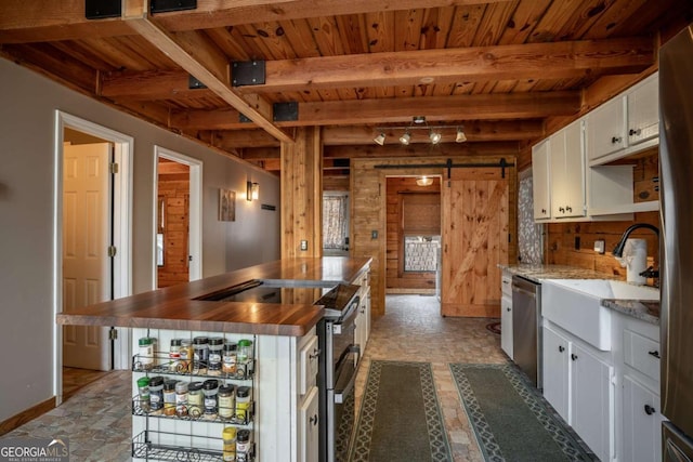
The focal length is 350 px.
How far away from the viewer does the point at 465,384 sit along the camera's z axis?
281 cm

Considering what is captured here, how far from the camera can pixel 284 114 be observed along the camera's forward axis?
350cm

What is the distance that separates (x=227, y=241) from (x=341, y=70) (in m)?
3.27

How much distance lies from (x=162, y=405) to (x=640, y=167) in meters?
3.15

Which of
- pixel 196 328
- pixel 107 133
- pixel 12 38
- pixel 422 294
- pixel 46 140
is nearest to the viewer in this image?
pixel 196 328

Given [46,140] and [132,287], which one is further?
[132,287]

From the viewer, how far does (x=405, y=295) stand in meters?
6.79

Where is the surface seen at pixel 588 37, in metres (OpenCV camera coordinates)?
(1.64, -1.31, 2.35)

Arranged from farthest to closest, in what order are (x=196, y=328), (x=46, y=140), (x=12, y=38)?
(x=46, y=140) > (x=12, y=38) > (x=196, y=328)

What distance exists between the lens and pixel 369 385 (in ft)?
9.16

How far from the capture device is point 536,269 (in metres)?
3.15

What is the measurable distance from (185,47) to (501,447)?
2966mm

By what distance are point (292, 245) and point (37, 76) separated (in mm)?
2640

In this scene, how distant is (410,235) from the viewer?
24.0ft

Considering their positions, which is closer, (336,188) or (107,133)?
(107,133)

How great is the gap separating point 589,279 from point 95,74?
4.20 meters

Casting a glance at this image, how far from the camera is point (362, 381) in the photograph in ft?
9.43

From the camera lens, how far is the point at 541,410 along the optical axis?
2.41 m

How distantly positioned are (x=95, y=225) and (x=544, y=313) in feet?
12.4

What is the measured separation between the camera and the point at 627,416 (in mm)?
1582

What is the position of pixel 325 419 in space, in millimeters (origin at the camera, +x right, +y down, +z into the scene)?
(-95, 850, 1565)

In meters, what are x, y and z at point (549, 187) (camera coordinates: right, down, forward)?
(1.86, -0.40, 3.18)
